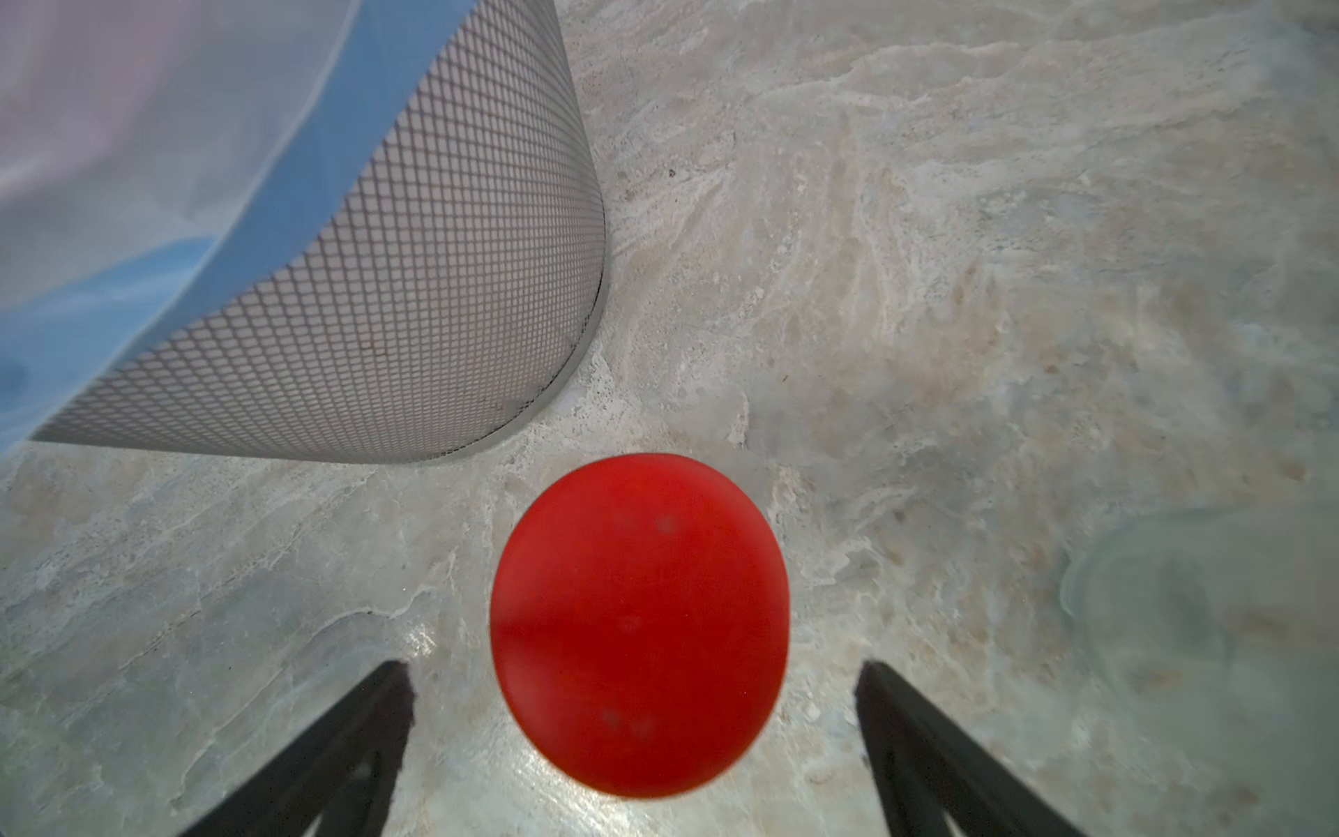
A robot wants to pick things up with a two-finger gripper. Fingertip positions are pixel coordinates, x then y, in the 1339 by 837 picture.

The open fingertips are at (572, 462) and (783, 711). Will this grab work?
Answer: Yes

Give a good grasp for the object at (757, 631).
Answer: [[540, 478], [781, 735]]

